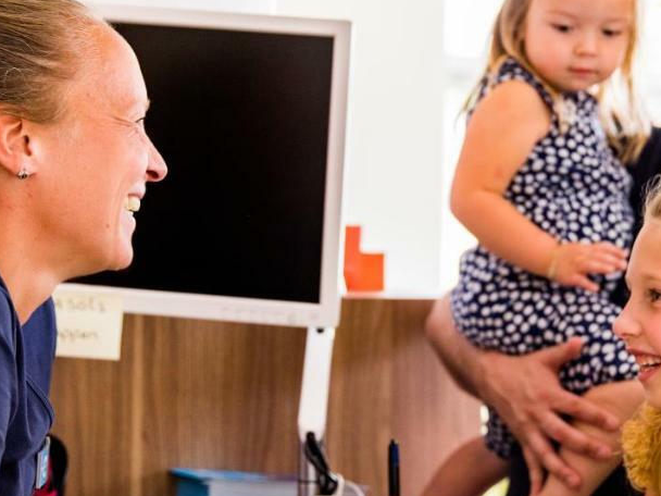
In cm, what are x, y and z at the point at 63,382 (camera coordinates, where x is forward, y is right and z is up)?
(222, -44, -22)

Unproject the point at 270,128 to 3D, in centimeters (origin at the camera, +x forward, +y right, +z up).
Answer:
(198, -9, 18)

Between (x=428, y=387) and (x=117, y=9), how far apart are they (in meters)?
0.92

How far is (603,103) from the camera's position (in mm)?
2410

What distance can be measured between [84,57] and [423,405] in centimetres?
130

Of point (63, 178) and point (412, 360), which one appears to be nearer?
point (63, 178)

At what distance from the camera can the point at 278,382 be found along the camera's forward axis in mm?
2284

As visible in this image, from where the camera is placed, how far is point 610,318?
2.13m

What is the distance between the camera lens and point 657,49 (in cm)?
807

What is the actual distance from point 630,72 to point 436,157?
425 centimetres

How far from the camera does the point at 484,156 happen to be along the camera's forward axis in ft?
7.48

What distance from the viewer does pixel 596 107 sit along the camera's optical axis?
2395mm

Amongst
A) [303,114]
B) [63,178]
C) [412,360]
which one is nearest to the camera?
[63,178]

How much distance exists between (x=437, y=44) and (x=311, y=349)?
15.8 ft

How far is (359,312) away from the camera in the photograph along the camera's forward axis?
2393 millimetres

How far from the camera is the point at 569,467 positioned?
195 centimetres

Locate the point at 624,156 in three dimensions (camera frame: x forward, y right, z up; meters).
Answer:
(2.39, 0.55, 0.17)

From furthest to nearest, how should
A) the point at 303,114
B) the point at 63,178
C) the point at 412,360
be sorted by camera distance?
the point at 412,360
the point at 303,114
the point at 63,178

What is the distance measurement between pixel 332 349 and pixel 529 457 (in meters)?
0.41

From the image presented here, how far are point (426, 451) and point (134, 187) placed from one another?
124cm

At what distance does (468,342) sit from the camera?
2267 millimetres

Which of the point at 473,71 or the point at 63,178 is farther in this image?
the point at 473,71

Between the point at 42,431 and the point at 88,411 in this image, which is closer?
the point at 42,431
